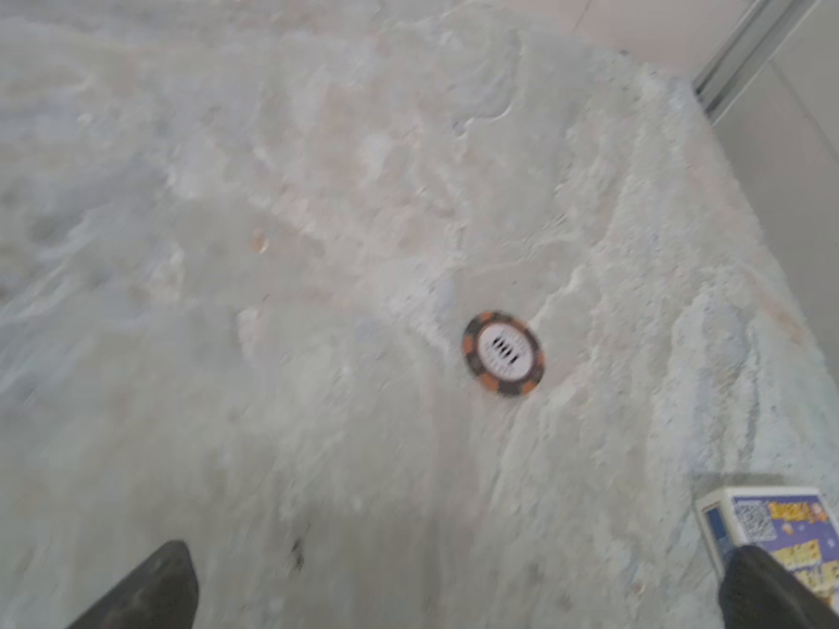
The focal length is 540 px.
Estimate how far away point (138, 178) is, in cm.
23.2
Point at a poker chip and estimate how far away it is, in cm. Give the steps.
Pixel: (501, 347)
Edges: (474, 318), (532, 390)
Size in pixels = sqrt((532 - 474)**2 + (390 - 318)**2) = 92 px
Actual size ~ 4.0 cm
Distance = focal length * actual size / size in pixels = 540 * 4.0 / 92 = 23.5 cm
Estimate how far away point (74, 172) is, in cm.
22.2
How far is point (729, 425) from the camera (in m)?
0.27
